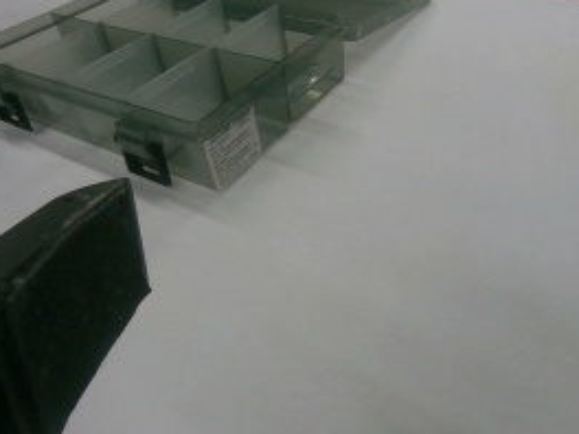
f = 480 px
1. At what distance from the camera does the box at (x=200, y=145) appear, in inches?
approx. 8.6 in
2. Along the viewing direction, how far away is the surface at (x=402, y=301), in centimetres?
approx. 17.9 cm
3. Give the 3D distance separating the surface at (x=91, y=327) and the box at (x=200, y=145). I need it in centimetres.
approx. 15.0 cm
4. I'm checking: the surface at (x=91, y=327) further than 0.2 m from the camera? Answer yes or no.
no
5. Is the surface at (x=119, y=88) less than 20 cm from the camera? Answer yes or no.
no
